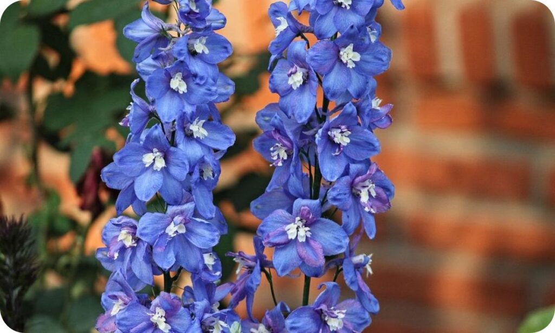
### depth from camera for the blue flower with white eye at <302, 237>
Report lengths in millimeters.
Approximately 803 millimeters

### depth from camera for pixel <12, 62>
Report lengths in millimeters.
Approximately 1120 millimeters

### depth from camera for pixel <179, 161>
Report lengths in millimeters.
Approximately 780 millimeters

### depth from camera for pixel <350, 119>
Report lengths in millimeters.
Approximately 806 millimeters

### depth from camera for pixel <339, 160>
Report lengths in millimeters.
Approximately 808 millimeters

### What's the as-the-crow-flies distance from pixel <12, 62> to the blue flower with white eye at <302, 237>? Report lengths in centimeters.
Approximately 42.9 centimeters

